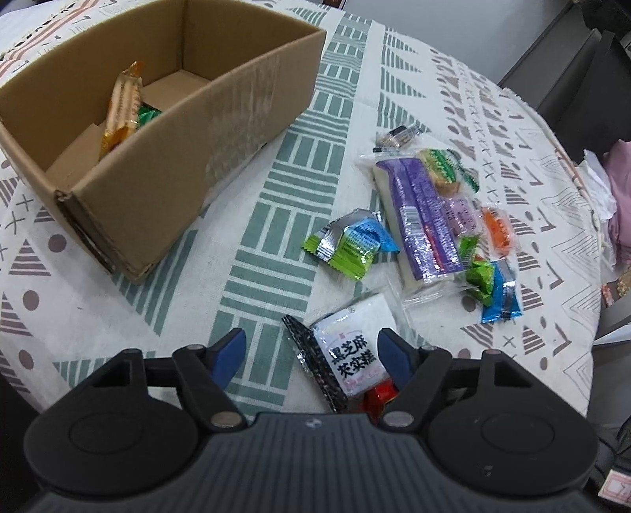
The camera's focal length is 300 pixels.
Which is further off, the point at <240, 120> or the point at <176, 127>?
Answer: point at <240, 120>
Would you say the point at <329, 51> or the point at <280, 233> is farther from the camera?
Answer: point at <329, 51>
Quick check: how far is the point at <493, 144> from the point at <225, 298>? Report lengths in centimeters. Leave out the unit.
Answer: 40.8
What's the depth of the point at <493, 144> in this frame? Report lengths in centimeters. Leave out the unit.
Answer: 34.3
Given 41 cm, is the point at <225, 298> nearer the camera than that?
Answer: yep
is the camera less than 200 cm away from the point at <511, 64>
Answer: yep
